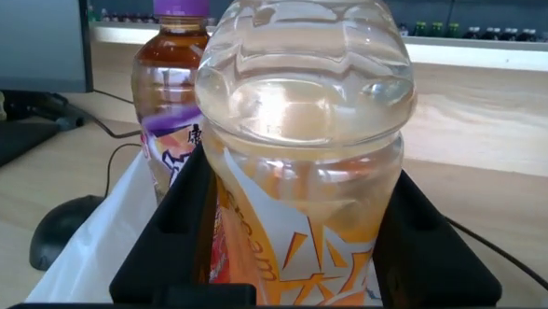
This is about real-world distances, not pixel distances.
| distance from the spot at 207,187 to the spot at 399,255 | 5.7 centimeters |
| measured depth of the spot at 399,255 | 8.0 centimeters |
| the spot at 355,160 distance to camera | 7.8 centimeters |
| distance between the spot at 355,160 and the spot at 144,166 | 18.0 centimeters |
